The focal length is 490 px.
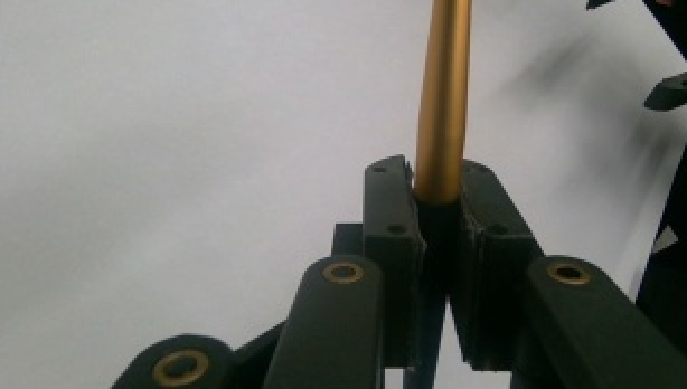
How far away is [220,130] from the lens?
0.185 metres

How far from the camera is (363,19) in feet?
0.812

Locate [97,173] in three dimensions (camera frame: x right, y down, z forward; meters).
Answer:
(-0.077, -0.007, 0.158)

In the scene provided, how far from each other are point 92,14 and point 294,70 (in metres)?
0.077

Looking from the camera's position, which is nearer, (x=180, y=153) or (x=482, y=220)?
(x=482, y=220)

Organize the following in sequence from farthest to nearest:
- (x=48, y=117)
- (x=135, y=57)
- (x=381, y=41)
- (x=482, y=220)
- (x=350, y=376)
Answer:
(x=381, y=41) > (x=135, y=57) > (x=48, y=117) > (x=482, y=220) > (x=350, y=376)

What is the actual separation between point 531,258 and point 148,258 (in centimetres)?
12.2

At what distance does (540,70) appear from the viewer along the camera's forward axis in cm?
31.9

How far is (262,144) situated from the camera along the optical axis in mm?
192

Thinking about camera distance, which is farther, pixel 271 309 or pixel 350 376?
pixel 271 309

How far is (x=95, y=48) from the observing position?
17.2 centimetres

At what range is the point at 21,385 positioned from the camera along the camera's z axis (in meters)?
0.131

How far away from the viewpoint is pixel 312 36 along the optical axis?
0.739 feet

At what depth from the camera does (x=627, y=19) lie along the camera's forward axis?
42.2 centimetres

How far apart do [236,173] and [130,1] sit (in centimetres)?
7.5

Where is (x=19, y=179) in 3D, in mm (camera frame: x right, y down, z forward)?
(-94, -4, 147)

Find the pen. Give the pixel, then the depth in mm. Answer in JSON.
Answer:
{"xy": [444, 83], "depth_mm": 88}

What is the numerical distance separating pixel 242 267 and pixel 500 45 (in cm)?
22.5
